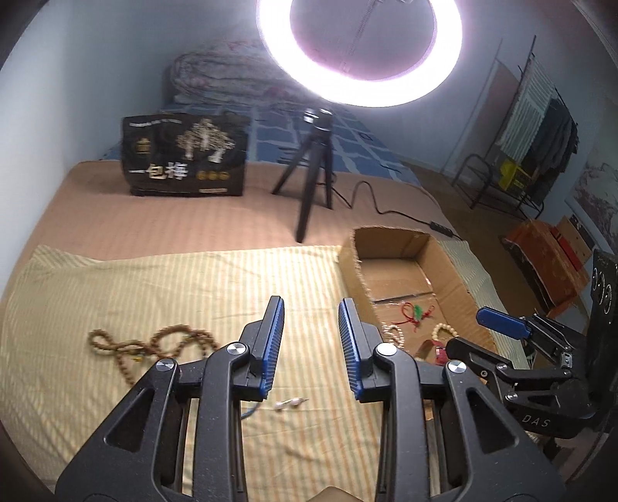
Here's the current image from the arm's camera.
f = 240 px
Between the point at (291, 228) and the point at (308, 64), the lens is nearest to the point at (308, 64).
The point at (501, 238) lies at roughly 139.0 cm from the camera.
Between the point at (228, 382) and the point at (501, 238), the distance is 199.9 cm.
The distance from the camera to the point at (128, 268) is 24.9 cm.
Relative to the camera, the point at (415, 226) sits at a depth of 49.4 cm.
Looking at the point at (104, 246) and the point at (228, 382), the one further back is the point at (104, 246).
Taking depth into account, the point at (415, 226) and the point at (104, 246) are 59.3 cm apart.
